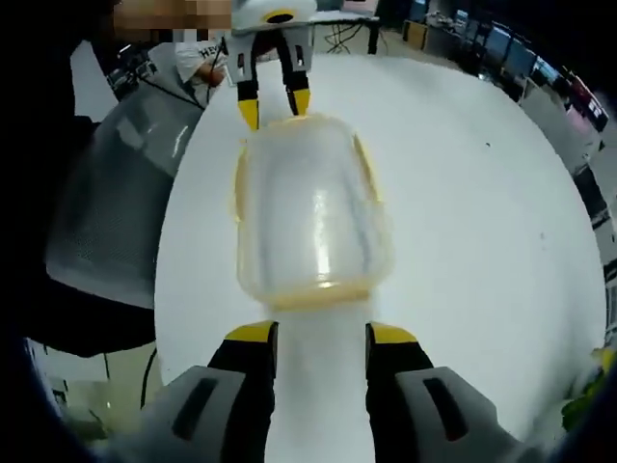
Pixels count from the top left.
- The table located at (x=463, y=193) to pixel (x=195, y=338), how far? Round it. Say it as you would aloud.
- thirty-eight centimetres
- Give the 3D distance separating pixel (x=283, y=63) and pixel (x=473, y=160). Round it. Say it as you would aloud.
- thirty-two centimetres
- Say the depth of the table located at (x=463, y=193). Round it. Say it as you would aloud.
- twenty-three centimetres
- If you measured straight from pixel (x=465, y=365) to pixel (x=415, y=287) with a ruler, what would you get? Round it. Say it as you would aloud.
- eleven centimetres
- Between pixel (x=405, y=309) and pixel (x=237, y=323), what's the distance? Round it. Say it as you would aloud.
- seventeen centimetres
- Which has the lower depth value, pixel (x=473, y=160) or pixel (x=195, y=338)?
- pixel (x=195, y=338)
